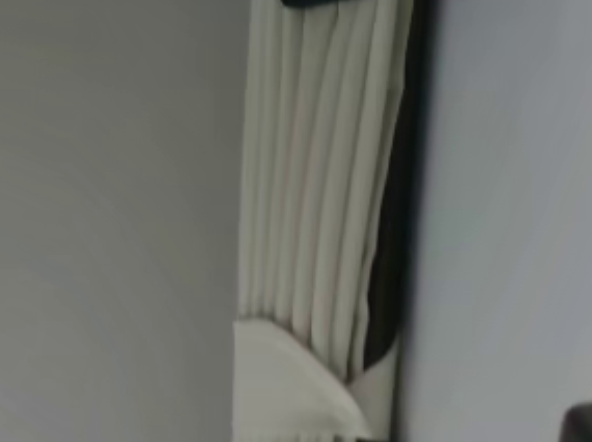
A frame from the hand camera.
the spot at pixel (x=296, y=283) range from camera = 1.2 m
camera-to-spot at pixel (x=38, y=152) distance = 1.4 m
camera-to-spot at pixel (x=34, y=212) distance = 1.4 m
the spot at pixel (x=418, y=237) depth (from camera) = 1.2 m
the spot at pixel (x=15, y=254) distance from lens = 1.4 m
